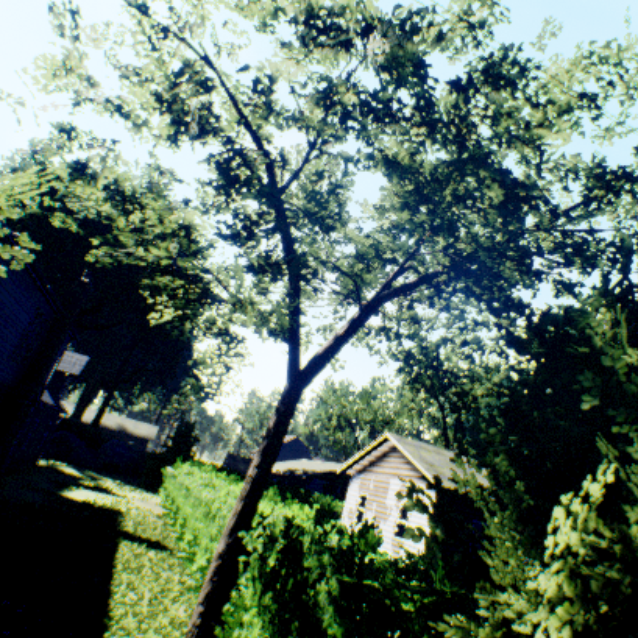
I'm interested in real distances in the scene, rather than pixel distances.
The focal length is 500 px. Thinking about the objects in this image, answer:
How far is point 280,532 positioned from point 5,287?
12195 mm

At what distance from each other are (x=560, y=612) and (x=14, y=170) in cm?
7256

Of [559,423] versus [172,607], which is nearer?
[559,423]

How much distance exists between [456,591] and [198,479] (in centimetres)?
1792

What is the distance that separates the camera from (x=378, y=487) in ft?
92.6

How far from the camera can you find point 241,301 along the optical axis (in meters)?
11.3

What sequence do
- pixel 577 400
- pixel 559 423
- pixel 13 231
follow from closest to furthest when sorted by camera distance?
1. pixel 559 423
2. pixel 577 400
3. pixel 13 231

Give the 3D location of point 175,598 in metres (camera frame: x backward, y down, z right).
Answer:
(-13.01, 6.32, -3.21)

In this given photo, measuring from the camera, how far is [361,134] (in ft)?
29.4

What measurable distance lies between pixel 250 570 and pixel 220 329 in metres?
4.66

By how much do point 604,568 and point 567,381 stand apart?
1630 millimetres

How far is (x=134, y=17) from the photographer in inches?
408

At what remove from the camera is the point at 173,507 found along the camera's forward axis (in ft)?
84.5

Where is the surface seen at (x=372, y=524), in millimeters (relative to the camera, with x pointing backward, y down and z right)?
(-9502, 3614, 1010)

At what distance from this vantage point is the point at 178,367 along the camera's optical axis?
81.9m

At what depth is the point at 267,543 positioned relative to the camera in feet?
32.4

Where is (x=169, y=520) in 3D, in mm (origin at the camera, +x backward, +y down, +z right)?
(-25218, 8953, -6656)

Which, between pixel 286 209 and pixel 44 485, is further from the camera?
pixel 44 485

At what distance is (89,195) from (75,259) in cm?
5663

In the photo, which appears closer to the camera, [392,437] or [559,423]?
[559,423]

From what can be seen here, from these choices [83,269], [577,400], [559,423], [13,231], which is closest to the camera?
[559,423]

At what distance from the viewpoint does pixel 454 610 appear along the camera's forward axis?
6558mm

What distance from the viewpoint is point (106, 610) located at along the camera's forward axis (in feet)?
36.7
